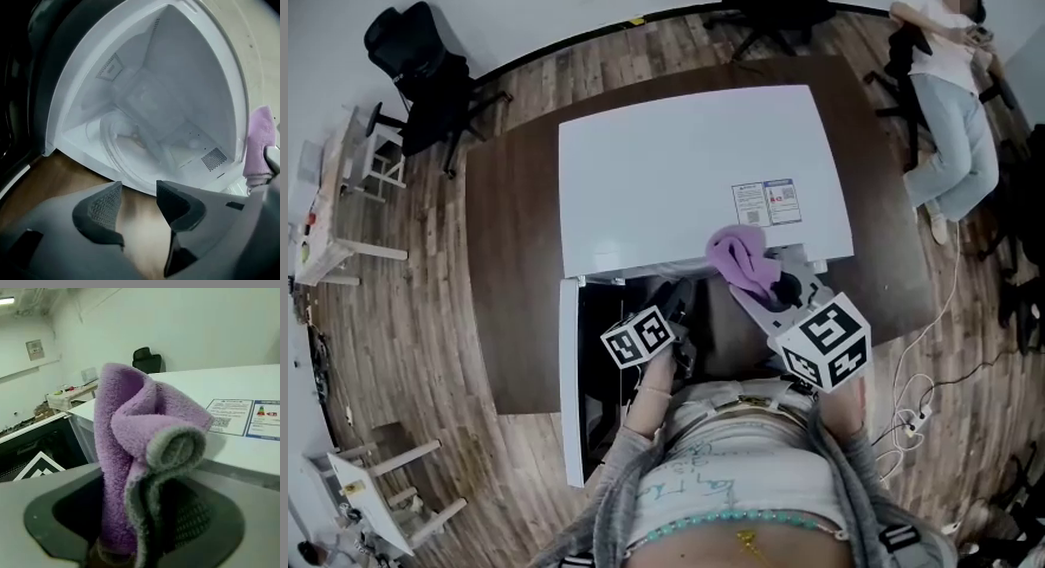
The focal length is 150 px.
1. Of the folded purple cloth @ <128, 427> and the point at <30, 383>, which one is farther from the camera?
For the point at <30, 383> versus the folded purple cloth @ <128, 427>, the deeper object is the point at <30, 383>.
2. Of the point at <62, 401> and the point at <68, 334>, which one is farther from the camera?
For the point at <68, 334> versus the point at <62, 401>, the deeper object is the point at <68, 334>.
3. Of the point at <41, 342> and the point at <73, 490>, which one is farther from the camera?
For the point at <73, 490> versus the point at <41, 342>, the deeper object is the point at <41, 342>.
